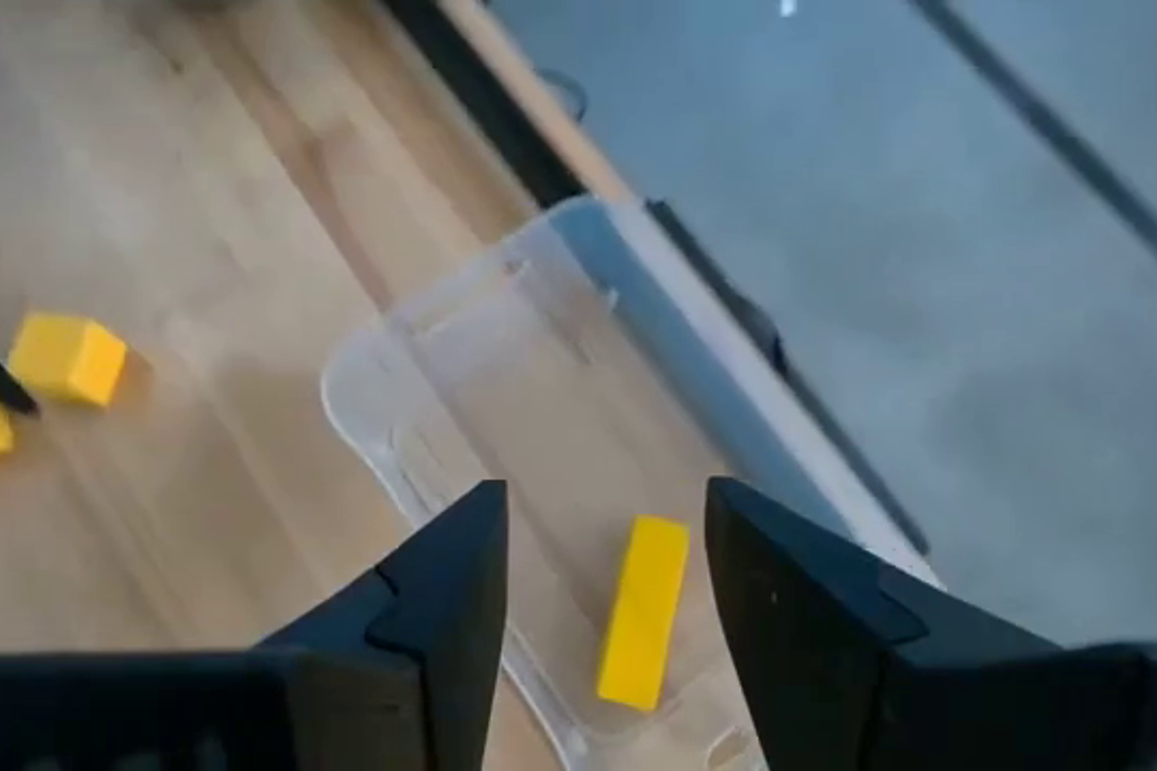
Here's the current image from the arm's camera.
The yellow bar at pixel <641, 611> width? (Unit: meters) 0.026 meters
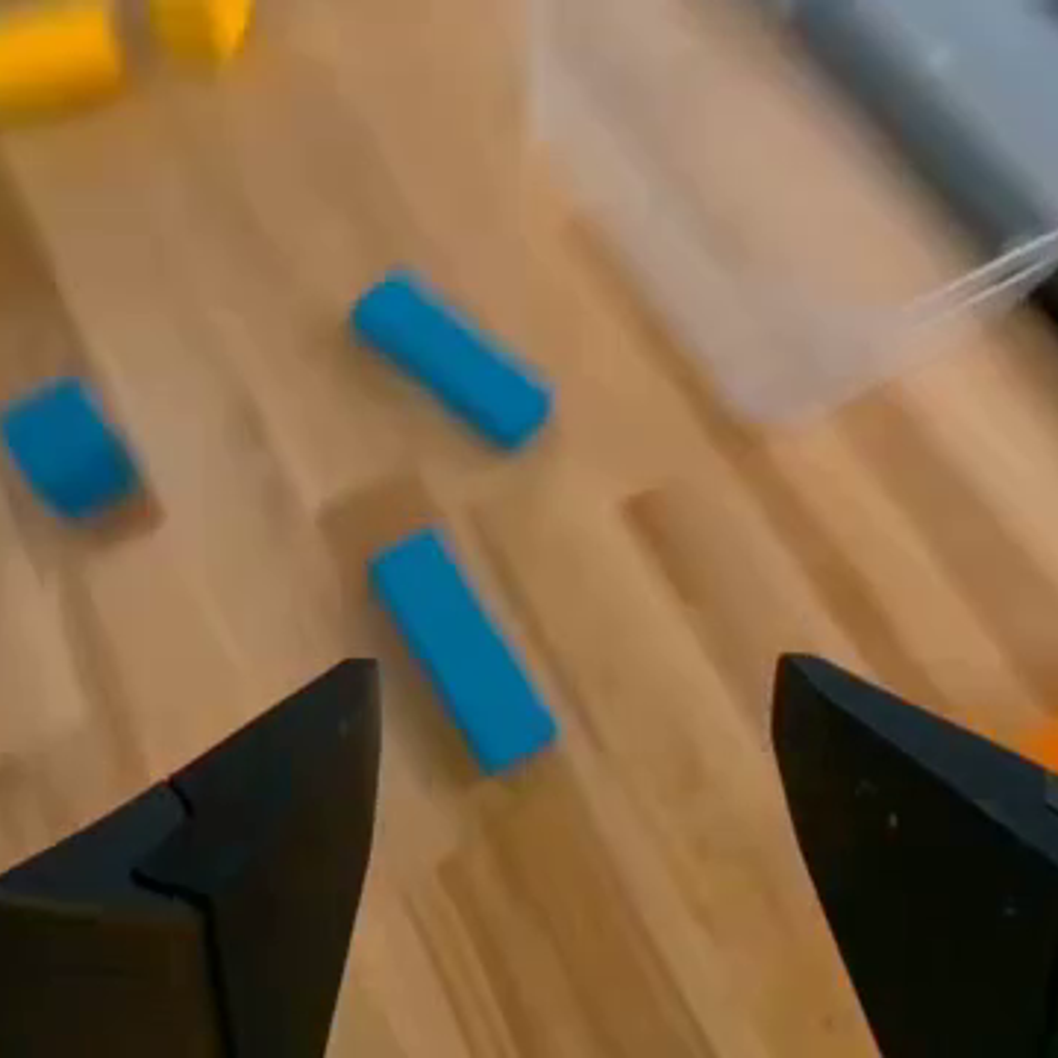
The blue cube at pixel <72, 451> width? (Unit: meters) 0.031 meters
